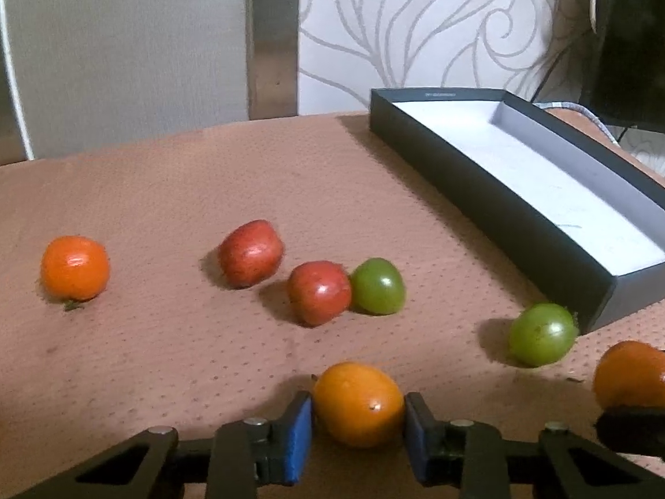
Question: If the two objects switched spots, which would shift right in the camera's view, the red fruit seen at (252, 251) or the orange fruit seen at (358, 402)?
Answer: The red fruit

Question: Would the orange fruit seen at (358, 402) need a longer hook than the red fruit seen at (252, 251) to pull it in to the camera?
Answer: No

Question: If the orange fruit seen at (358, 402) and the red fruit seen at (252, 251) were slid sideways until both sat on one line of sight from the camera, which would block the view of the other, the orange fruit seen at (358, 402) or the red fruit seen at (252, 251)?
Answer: The orange fruit

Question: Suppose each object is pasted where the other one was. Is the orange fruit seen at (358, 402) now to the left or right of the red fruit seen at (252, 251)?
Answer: Left

